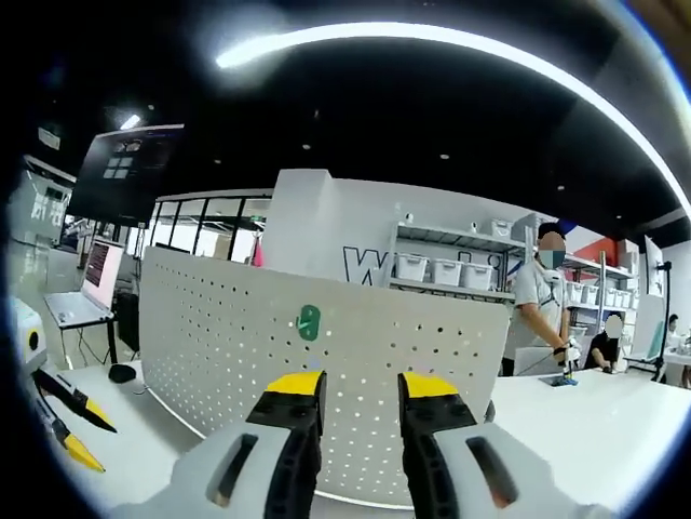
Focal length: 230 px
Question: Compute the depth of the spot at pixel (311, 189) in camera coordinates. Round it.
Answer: I'd estimate 285 cm.

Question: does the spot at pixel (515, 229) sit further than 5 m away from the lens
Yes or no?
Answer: No

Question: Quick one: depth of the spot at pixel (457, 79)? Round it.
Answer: Its depth is about 138 cm.

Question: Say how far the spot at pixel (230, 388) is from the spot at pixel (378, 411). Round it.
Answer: The distance is about 23 cm.

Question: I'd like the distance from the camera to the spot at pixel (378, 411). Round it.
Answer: Roughly 24 cm.

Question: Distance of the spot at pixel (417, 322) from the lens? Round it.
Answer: About 25 cm from the camera.

